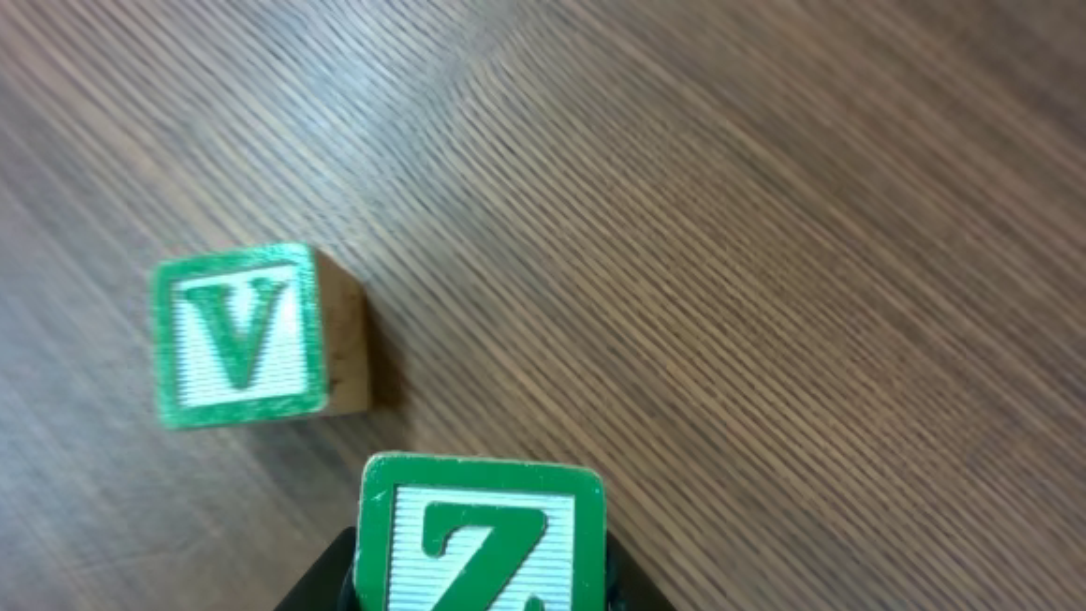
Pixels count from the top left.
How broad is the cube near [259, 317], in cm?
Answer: approx. 3.9 cm
